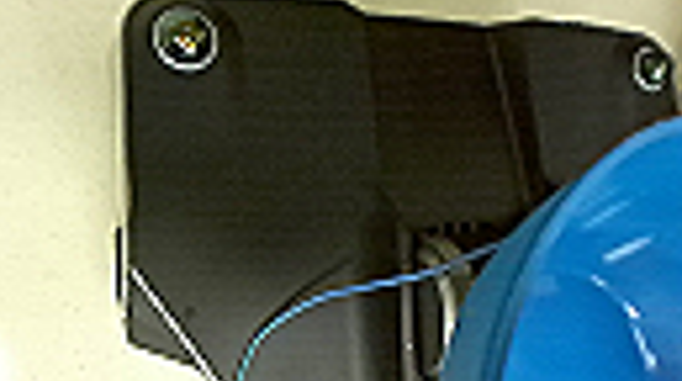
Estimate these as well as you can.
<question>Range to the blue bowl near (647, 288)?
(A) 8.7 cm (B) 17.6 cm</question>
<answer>B</answer>
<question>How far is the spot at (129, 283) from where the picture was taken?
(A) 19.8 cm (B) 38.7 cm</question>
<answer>B</answer>
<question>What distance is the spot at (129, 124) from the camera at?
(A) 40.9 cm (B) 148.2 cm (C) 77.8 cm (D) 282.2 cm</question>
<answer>A</answer>
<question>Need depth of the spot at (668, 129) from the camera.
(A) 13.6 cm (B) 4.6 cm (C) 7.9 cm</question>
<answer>A</answer>
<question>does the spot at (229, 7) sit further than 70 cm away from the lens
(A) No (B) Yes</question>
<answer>A</answer>
